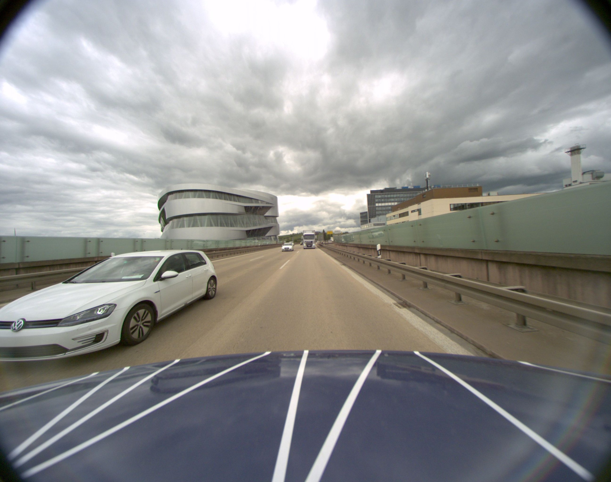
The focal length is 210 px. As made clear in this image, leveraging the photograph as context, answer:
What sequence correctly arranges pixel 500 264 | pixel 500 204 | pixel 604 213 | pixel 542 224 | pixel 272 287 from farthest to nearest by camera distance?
pixel 500 204 > pixel 272 287 > pixel 500 264 > pixel 542 224 > pixel 604 213

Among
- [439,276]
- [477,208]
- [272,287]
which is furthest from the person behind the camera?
[477,208]

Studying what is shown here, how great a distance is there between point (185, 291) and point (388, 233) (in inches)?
360

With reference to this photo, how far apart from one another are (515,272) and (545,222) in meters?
1.10

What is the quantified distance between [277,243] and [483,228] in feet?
222

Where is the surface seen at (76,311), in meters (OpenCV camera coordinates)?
(-3.25, 0.97, 3.03)

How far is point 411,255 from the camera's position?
843 centimetres

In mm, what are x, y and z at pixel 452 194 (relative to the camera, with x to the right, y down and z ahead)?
(46653, -15501, 68649)

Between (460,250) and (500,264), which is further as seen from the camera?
(460,250)

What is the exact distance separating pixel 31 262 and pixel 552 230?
52.3 feet

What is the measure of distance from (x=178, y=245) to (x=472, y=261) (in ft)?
65.0

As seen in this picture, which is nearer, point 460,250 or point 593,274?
point 593,274

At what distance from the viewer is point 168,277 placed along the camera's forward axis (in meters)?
4.79

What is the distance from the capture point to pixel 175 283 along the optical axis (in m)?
4.16

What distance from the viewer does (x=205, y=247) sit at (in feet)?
75.0

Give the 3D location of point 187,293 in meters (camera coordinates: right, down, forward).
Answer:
(-2.67, 1.13, 4.82)

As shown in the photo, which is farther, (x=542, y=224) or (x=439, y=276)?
(x=439, y=276)

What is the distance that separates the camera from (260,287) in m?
8.02

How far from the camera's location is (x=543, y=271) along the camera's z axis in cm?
360

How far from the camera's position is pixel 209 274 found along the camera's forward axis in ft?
19.6

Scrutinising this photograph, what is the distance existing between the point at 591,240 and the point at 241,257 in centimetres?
2406

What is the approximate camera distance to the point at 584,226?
3.16 m

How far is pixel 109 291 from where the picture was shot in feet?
11.9
